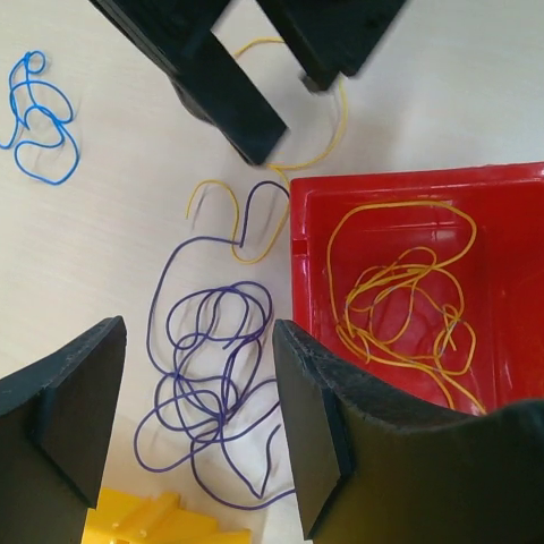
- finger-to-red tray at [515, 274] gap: 176 mm
